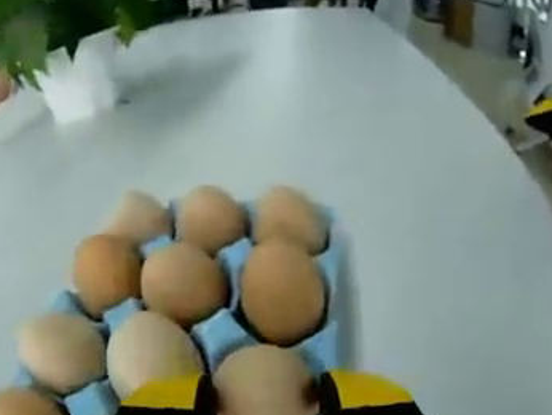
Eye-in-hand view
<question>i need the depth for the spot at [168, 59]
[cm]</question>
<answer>70.2</answer>
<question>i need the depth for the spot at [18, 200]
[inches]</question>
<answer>11.9</answer>
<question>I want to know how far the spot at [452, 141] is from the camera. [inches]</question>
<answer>12.7</answer>
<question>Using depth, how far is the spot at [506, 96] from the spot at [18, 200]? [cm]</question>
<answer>346.4</answer>
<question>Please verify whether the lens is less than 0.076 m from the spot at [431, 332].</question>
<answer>no</answer>
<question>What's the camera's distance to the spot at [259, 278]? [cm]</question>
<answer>14.1</answer>
